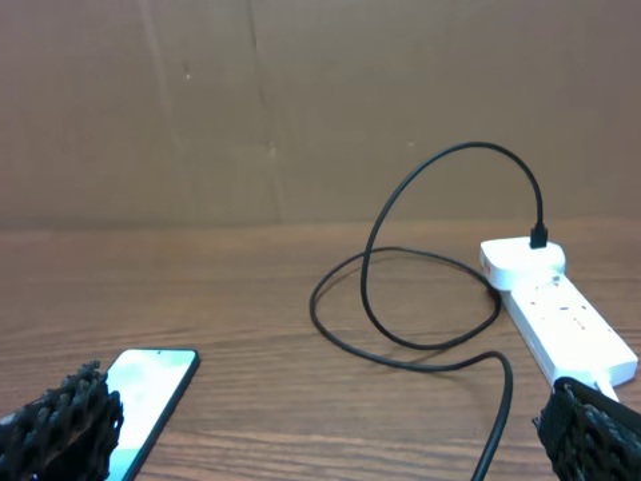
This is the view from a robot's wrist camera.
remaining end effector advance to the phone @ 150,373 = 8 in.
the phone @ 150,373 horizontal offset from tool tip = Left 6 in.
